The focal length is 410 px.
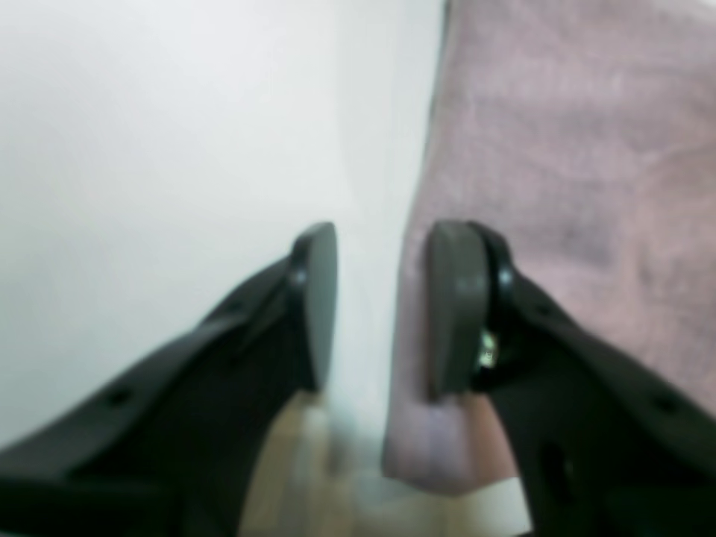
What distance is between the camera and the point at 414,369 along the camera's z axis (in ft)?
0.395

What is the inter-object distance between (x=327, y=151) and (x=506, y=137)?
5.6cm

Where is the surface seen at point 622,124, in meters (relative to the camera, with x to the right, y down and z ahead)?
(0.089, -0.048, 0.129)

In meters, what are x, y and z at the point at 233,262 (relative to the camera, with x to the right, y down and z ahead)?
(-0.032, -0.001, 0.108)

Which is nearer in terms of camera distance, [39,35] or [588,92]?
[39,35]

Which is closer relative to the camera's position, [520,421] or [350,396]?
[520,421]

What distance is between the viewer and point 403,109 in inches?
4.50

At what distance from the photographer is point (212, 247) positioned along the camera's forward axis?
0.106 m

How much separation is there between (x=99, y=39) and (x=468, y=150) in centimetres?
9.5

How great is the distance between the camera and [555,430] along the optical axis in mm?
70

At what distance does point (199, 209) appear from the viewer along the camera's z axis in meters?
0.104

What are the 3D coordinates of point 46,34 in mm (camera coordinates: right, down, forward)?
(-66, -50, 91)

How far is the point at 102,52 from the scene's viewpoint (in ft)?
0.309

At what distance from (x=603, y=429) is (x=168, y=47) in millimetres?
117

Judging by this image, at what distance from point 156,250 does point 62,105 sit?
1.43 inches

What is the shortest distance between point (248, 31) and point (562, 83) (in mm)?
95

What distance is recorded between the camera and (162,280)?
104mm

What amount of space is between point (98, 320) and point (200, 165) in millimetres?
44

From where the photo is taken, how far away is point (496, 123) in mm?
122

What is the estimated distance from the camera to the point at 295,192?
0.109 meters
